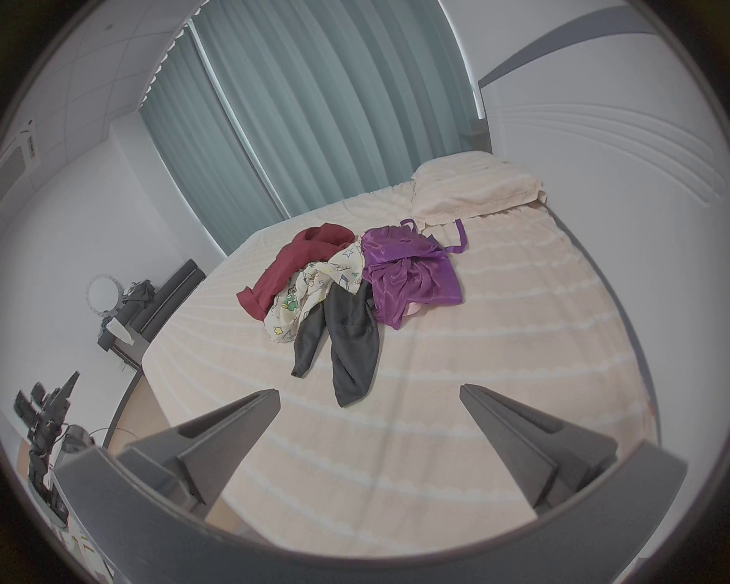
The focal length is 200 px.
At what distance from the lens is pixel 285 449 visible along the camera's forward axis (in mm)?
252

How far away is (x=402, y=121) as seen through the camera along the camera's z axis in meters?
1.065

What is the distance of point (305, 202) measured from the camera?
1.701 meters

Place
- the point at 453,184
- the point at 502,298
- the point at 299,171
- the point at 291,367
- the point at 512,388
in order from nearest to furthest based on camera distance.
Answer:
the point at 512,388 < the point at 502,298 < the point at 291,367 < the point at 453,184 < the point at 299,171

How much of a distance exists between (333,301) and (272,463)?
0.318 meters

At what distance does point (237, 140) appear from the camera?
1.341 metres

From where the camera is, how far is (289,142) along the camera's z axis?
1.306m

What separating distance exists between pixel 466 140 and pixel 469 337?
1387 mm

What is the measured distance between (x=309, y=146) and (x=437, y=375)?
1735 millimetres

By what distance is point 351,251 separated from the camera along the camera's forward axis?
458mm

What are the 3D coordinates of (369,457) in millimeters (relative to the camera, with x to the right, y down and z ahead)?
(7, 220, 214)

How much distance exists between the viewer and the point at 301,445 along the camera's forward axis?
252 millimetres

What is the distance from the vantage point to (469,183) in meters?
0.508

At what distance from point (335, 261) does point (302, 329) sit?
0.171 metres

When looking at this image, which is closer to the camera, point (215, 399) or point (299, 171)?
point (215, 399)

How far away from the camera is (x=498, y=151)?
671 millimetres

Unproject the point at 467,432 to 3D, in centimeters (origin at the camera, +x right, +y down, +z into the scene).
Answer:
(12.9, 17.5, 19.5)

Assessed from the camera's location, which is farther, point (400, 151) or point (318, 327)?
point (400, 151)

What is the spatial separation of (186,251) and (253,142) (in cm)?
181.0

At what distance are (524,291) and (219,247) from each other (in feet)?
11.243

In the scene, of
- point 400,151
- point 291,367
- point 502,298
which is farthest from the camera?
point 400,151

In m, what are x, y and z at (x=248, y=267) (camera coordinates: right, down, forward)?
(-0.637, -0.131, 0.988)

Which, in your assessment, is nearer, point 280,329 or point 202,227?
point 280,329
